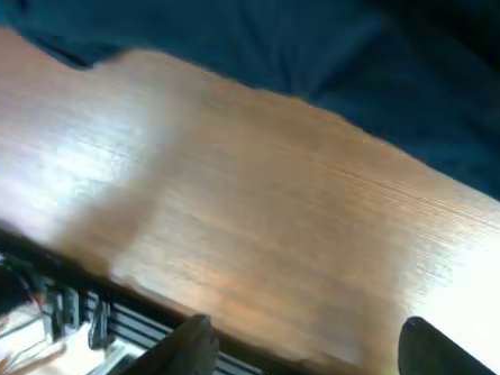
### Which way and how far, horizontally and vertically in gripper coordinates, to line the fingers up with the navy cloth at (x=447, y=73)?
right: 0.090 m and up: 0.049 m

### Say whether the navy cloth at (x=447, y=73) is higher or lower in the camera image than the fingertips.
higher

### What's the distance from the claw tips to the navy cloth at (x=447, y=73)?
roughly 0.203 m

